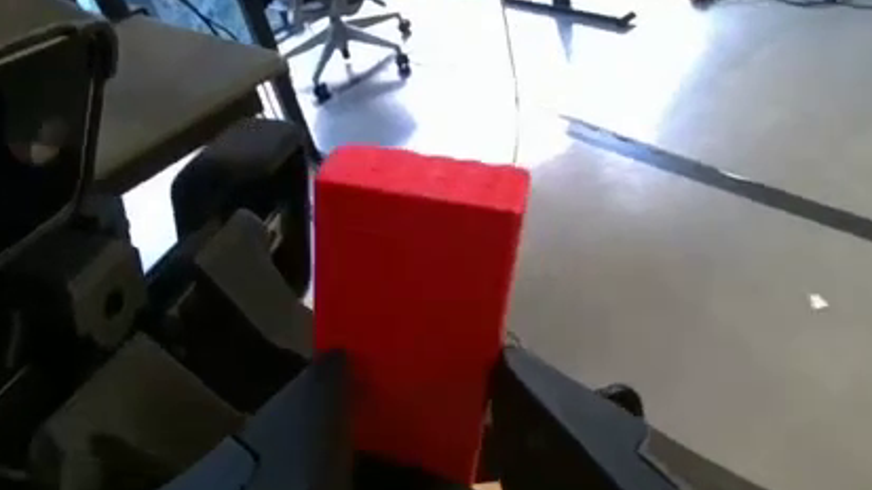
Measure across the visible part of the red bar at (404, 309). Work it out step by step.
Physical size ~ 2.7 cm
Opposite edges: (315, 294), (502, 327)
Size in the image = sqrt((502 - 315)**2 + (327 - 294)**2) = 190 px
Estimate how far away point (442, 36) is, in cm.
340.1
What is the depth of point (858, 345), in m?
1.460
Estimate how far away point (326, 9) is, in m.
3.175
